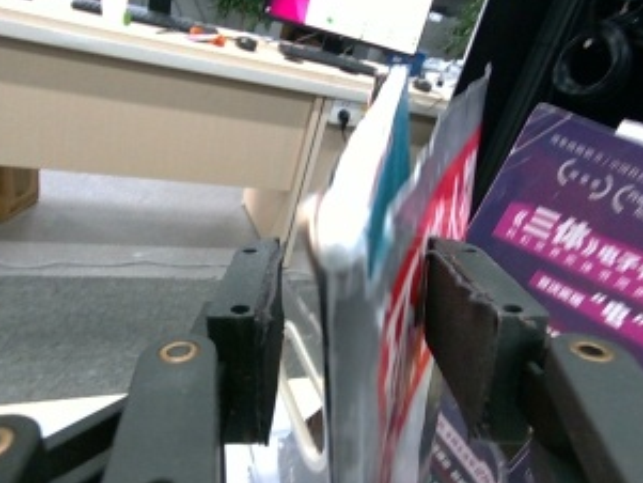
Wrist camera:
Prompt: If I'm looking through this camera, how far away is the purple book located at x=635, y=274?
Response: 0.24m

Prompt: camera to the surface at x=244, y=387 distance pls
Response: 0.08m

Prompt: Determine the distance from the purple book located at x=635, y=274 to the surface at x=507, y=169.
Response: 0.09m

